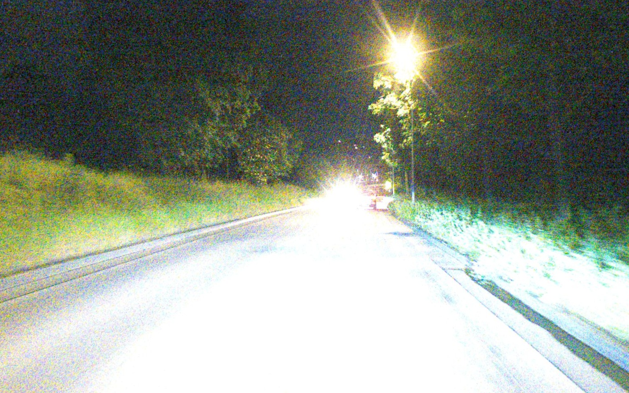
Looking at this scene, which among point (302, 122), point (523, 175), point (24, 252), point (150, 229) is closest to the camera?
point (24, 252)

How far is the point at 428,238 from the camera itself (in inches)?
865

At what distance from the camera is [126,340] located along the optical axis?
7535 millimetres

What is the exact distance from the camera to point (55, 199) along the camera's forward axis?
1648cm

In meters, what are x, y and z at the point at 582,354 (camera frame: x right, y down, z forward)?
(2.56, 1.44, 6.79)

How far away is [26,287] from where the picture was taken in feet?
37.7

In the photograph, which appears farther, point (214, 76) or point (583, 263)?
point (214, 76)

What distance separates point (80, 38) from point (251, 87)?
334 inches

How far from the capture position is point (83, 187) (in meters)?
19.6

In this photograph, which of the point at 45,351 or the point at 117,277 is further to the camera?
the point at 117,277

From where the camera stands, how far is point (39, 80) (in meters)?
65.4

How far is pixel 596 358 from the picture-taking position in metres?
6.53

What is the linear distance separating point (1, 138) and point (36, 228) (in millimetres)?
48392

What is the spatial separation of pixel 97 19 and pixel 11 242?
24676 millimetres

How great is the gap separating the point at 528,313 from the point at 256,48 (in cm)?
3010

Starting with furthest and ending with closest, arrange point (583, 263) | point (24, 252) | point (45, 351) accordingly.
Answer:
1. point (24, 252)
2. point (583, 263)
3. point (45, 351)

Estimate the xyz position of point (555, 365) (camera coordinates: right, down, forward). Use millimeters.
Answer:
(2121, 1423, 6264)

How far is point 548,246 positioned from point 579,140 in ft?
65.3

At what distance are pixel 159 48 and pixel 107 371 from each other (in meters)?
30.6

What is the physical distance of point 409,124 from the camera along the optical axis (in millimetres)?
43939

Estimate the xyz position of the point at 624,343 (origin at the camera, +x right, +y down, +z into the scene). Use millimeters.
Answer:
(2807, 1270, 6400)

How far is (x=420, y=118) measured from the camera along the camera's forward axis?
36875mm

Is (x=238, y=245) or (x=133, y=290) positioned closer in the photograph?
(x=133, y=290)
